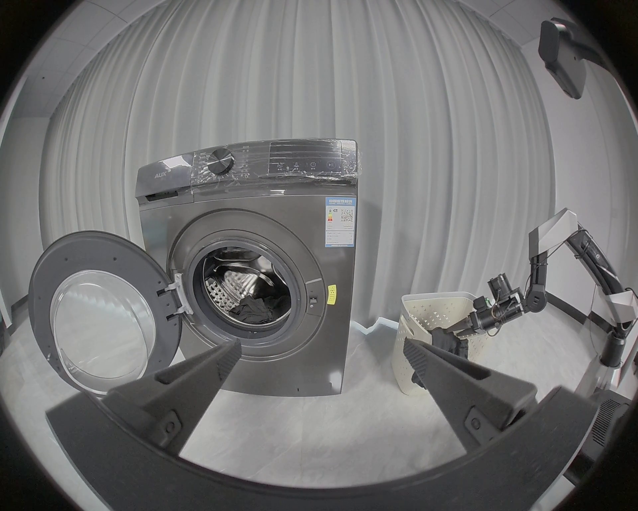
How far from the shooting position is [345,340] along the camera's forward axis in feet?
1.57

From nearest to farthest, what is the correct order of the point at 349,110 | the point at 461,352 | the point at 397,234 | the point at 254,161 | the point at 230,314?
1. the point at 254,161
2. the point at 461,352
3. the point at 230,314
4. the point at 349,110
5. the point at 397,234

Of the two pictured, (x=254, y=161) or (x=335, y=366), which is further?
(x=335, y=366)

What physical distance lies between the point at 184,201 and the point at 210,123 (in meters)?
0.64

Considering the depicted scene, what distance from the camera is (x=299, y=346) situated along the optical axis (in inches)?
18.92

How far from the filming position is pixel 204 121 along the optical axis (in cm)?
65.7

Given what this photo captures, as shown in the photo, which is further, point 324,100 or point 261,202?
point 324,100

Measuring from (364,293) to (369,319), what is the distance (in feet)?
0.57

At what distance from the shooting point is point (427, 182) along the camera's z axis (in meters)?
0.73

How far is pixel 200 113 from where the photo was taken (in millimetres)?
653

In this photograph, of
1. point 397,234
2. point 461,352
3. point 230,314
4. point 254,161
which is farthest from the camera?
point 397,234

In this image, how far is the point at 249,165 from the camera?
332 millimetres

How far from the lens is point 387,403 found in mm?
520

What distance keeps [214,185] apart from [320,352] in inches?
21.11

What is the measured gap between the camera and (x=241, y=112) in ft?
2.25

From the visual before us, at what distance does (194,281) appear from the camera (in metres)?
0.42

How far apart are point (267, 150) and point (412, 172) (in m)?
0.74

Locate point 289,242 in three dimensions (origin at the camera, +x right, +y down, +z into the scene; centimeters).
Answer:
(-6.8, -2.8, 39.7)

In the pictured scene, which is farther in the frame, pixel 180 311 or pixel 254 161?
pixel 180 311

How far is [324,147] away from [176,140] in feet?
2.84

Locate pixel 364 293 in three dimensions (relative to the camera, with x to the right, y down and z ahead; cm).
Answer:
(25.5, 21.9, 93.8)

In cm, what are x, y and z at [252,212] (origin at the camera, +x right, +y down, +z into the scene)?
(-14.9, -9.5, 37.0)

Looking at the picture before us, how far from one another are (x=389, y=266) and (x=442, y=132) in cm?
80.3
